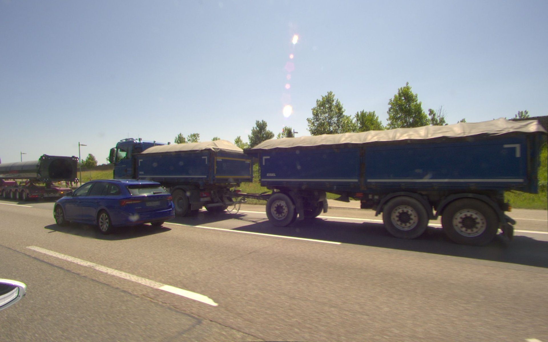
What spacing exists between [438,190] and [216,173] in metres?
6.97

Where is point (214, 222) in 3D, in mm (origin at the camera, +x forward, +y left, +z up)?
(9600, 2052, -1538)

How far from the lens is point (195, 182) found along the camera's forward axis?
11.5 m

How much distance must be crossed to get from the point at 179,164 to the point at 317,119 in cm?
2927

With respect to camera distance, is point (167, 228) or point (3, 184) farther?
point (3, 184)

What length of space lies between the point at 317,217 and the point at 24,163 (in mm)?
24010

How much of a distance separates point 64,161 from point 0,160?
17.6 meters

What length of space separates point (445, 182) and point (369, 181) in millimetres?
1661

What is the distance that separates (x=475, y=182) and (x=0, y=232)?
40.4 feet

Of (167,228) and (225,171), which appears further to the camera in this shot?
(225,171)

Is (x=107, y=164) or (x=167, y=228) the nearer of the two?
(x=167, y=228)

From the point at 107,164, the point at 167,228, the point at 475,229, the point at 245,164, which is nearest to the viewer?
the point at 475,229

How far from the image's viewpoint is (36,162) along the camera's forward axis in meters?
20.6

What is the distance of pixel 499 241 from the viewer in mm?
6625

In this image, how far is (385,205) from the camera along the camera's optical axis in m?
7.31

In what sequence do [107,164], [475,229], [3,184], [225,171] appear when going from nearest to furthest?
[475,229], [225,171], [3,184], [107,164]

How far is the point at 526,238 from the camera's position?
695cm

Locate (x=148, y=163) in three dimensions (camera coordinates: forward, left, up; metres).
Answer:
(12.05, 5.39, 0.53)

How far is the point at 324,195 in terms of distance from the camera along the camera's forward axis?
9110 millimetres

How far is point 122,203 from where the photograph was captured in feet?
23.7

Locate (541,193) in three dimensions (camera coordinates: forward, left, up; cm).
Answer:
(547, -521, -33)

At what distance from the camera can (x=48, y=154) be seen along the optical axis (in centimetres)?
1894

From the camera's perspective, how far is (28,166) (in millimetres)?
21219
